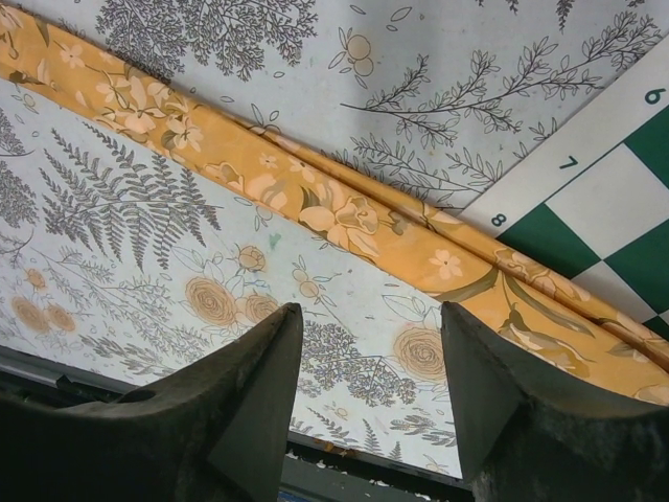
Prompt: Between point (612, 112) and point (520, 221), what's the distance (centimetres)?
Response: Approx. 5.6 cm

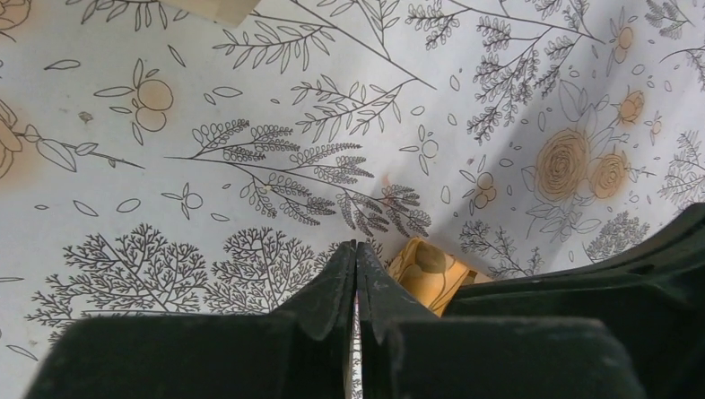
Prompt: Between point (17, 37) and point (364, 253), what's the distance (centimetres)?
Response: Approx. 11.6 cm

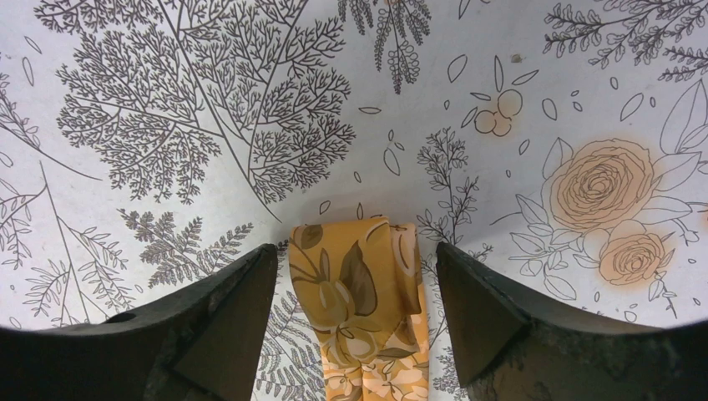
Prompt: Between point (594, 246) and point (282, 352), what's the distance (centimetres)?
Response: Approx. 15.2 cm

